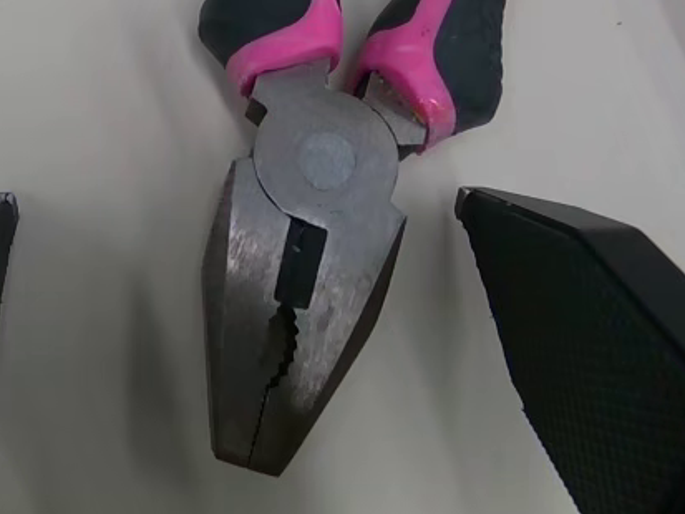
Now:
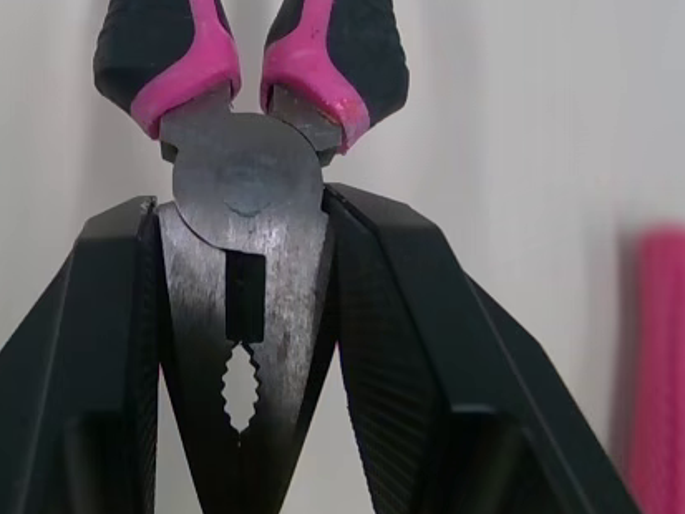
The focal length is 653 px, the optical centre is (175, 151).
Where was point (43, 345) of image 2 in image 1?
on the gripper
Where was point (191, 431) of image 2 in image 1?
on the gripper
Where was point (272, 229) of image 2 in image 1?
moved
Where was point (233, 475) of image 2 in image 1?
on the gripper
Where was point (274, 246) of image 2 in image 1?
moved
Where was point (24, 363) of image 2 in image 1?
on the gripper
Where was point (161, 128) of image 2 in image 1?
on the gripper
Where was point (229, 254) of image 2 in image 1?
moved
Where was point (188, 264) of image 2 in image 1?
moved
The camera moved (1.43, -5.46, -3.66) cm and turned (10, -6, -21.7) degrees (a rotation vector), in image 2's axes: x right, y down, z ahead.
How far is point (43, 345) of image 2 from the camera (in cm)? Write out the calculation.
Same point in image 1: it moves with the camera, so can't triangulate
Depth ≈ 6.6 cm
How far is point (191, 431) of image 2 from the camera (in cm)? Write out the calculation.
Same point in image 1: it moves with the camera, so can't triangulate
Depth ≈ 8.1 cm
